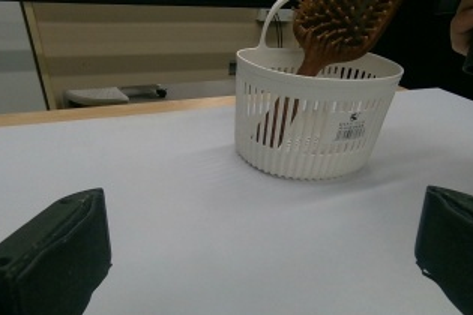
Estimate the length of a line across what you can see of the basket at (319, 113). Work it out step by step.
Physical size ≈ 15.3 cm
Edges: (237, 64), (375, 144)
Size in the image = sqrt((375 - 237)^2 + (144 - 64)^2) = 160 px
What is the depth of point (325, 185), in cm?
31.3
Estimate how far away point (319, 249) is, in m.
0.239
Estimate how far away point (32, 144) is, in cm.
34.4
